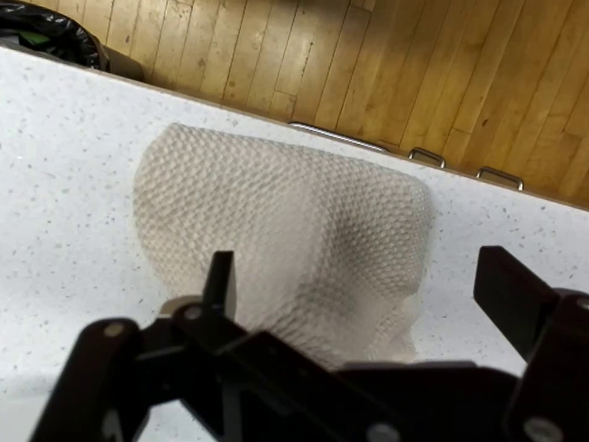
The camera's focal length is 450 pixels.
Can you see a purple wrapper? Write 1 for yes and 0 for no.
0

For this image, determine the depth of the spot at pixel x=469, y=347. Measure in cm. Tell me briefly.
Depth: 33.9 centimeters.

